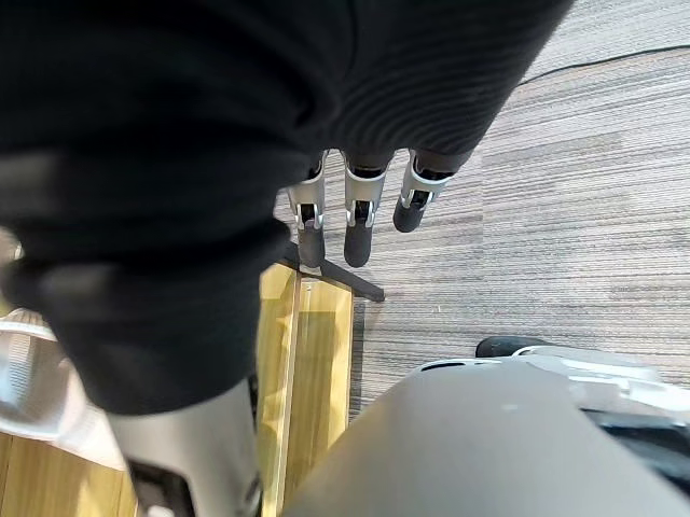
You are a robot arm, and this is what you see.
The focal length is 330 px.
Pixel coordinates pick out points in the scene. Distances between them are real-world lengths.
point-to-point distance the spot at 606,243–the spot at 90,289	59 cm.
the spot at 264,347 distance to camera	40 cm.
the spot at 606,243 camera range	46 cm.
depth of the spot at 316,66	5 cm.
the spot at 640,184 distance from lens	45 cm.
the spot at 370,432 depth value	7 cm.
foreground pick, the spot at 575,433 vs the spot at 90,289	The spot at 90,289.
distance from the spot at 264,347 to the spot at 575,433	37 cm.
